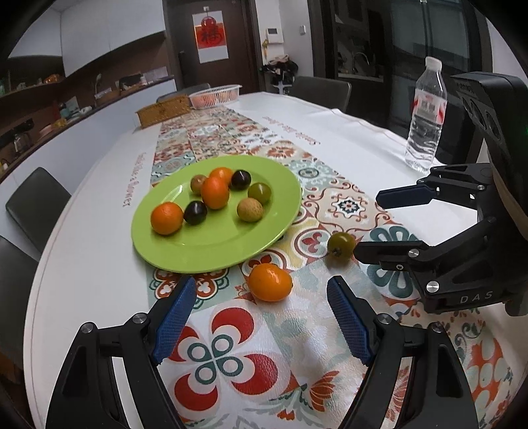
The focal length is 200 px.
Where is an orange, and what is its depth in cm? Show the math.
Position in the image: (270, 283)
Opposite edges: (250, 272), (288, 294)
Apparent size = sqrt((288 - 250)**2 + (294 - 272)**2) = 44 px
Real size ~ 3.3 cm
Depth = focal length * real size / apparent size = 200 * 3.3 / 44 = 15.0 cm
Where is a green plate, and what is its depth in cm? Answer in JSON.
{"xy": [224, 240], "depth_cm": 20.4}
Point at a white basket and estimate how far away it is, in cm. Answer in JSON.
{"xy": [206, 99], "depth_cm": 74.9}
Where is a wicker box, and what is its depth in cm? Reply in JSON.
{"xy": [177, 106], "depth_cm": 75.2}
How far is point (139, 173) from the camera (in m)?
0.376
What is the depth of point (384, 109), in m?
1.114
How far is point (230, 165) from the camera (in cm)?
30.0
